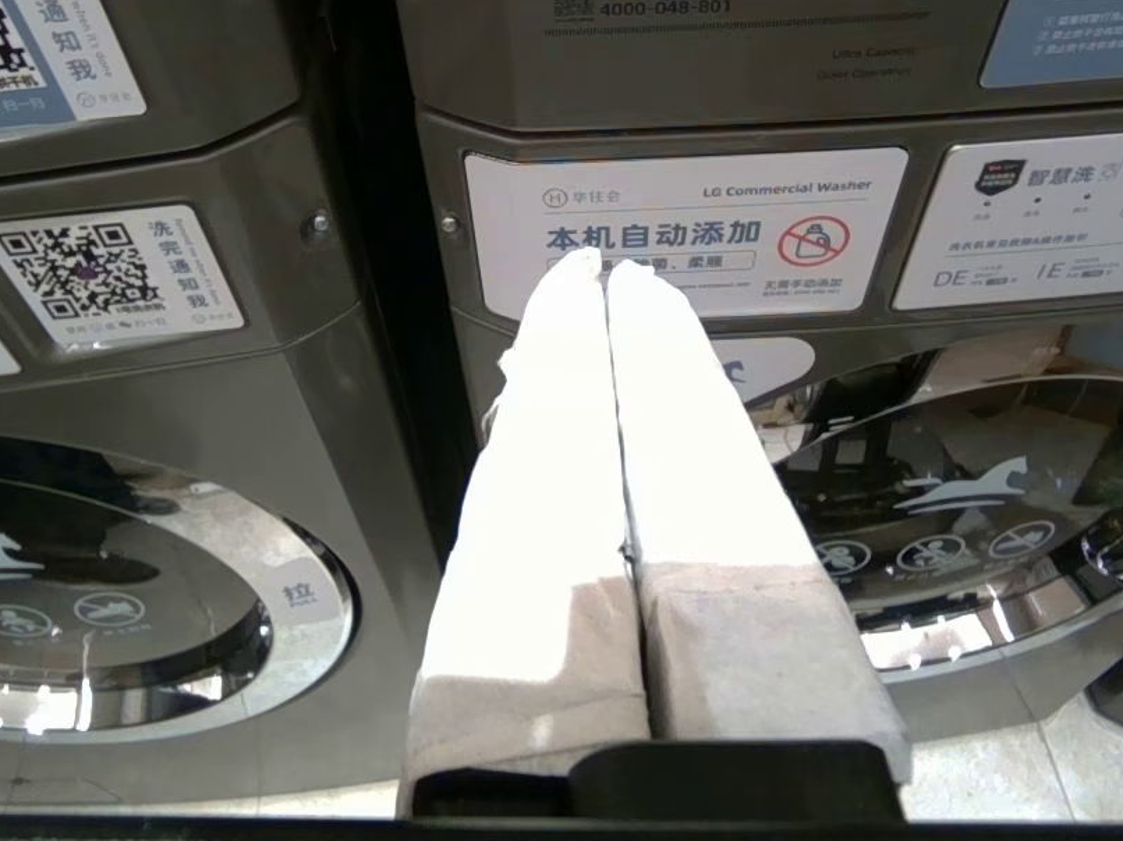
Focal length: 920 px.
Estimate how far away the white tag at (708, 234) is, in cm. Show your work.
Actual span ≈ 18.8 cm
Endpoints: (477, 239), (883, 231)
Span in the image = √((883 - 477)² + (239 - 231)²) = 406 px
Depth = focal length · actual span / span in the image = 920 · 18.8 / 406 = 42.6 cm
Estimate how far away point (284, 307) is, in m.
0.466
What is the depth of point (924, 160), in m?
0.387
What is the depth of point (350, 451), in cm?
57.8
